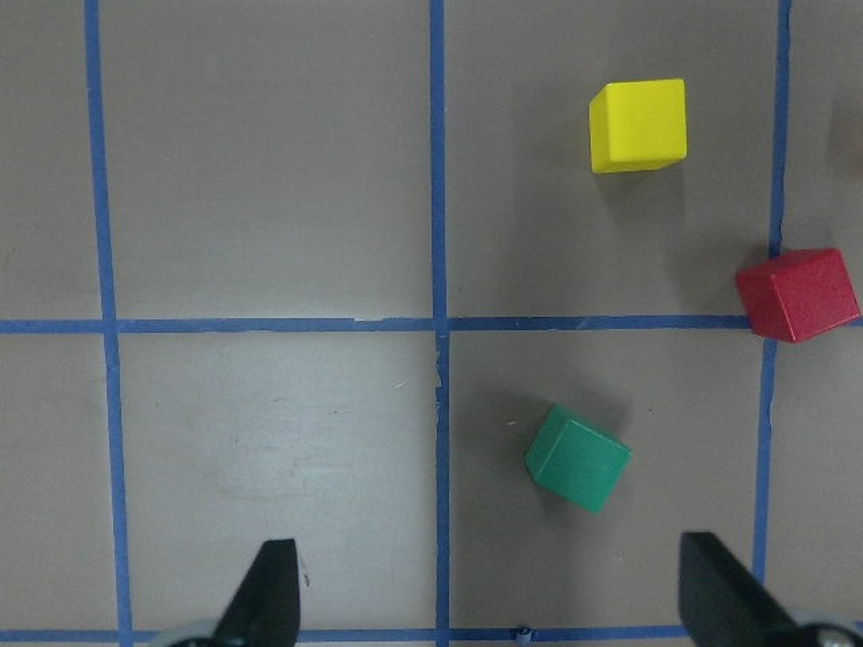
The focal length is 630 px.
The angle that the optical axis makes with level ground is 85°.
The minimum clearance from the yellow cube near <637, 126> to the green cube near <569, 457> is 6.3 in.
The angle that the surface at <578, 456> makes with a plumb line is 89°.
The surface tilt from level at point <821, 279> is 1°.
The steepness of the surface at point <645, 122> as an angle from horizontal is 1°.
